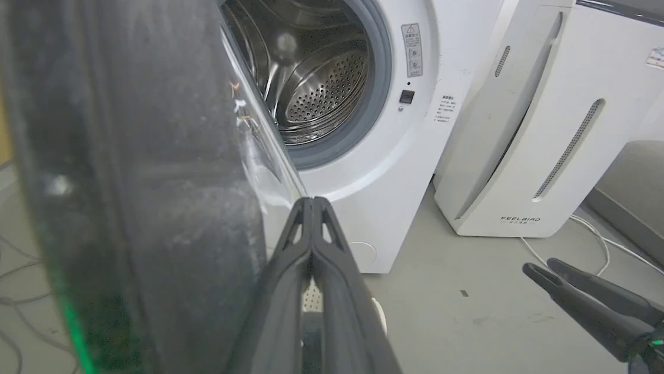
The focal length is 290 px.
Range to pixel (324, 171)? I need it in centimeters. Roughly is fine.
Around 56 centimeters.
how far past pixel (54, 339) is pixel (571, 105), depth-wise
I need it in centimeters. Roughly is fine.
Around 21 centimeters.
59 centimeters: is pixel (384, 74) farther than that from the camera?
No.
